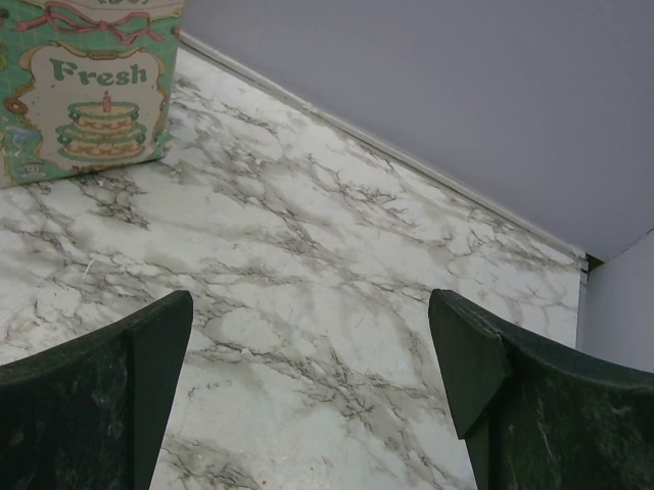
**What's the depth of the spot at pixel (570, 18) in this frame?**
46.5 cm

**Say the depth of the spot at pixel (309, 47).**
63.1 cm

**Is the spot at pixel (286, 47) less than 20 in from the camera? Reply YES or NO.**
NO

